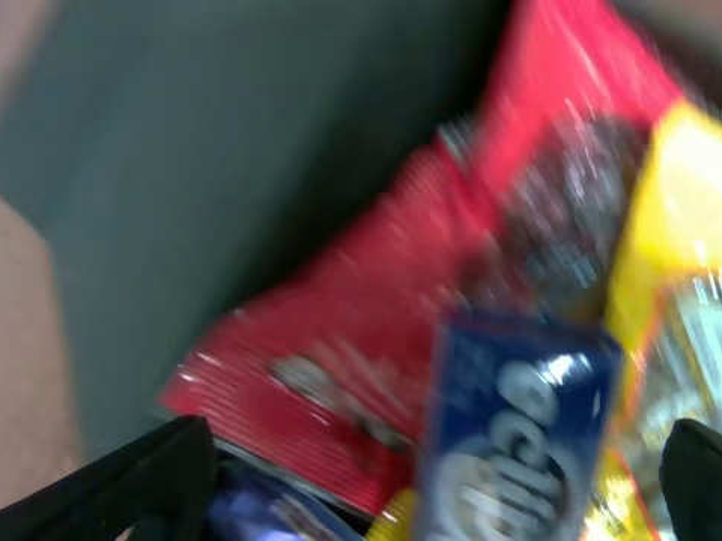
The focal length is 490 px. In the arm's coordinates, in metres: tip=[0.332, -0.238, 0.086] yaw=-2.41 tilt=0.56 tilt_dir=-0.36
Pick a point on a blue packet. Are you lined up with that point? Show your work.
Blue packet: pixel (513, 421)
Where the gripper would land: (446, 424)
Error right in the picture ≈ 0.015 m
Error up in the picture ≈ 0.002 m
Picture right, in the arm's axes = (cos(yaw), sin(yaw)) = (cos(-2.41), sin(-2.41)) = (-0.744, -0.668)
Picture up, in the arm's axes = (-sin(yaw), cos(yaw)) = (0.668, -0.744)
Move = error right · picture right + error up · picture up = 0.015 · (-0.744, -0.668) + 0.002 · (0.668, -0.744) = (-0.010, -0.012) m
New position = tip + move = (0.332, -0.238) + (-0.010, -0.012) = (0.322, -0.250) m
Distance to move = √((-0.010)² + (-0.012)²) = 0.016 m
Lined up (within 0.02 m)? 0.016 < 0.02, so yes
